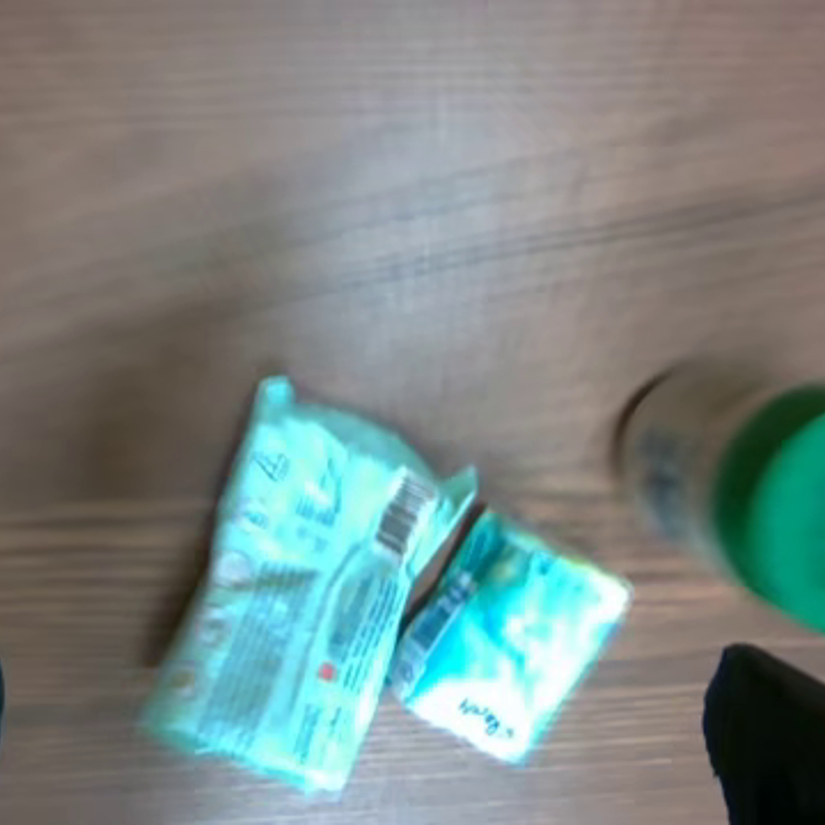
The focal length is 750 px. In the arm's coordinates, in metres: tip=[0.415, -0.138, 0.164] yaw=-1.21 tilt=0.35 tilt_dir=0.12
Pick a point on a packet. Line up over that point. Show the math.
Packet: pixel (338, 512)
Spot straight below the gripper: (300, 467)
Error right in the picture ~ 0.013 m
Error up in the picture ~ -0.014 m
Picture right, in the arm's axes = (cos(yaw), sin(yaw)) = (cos(-1.21), sin(-1.21)) = (0.353, -0.936)
Picture up, in the arm's axes = (-sin(yaw), cos(yaw)) = (0.936, 0.353)
Move = error right * picture right + error up * picture up = 0.013 * (0.353, -0.936) + (-0.014) * (0.936, 0.353) = (-0.009, -0.017) m
New position = tip + move = (0.415, -0.138) + (-0.009, -0.017) = (0.406, -0.155) m
Length of the move = sqrt((-0.009)**2 + (-0.017)**2) = 0.019 m
Lined up already (within 0.02 m)? 0.019 < 0.02, so yes
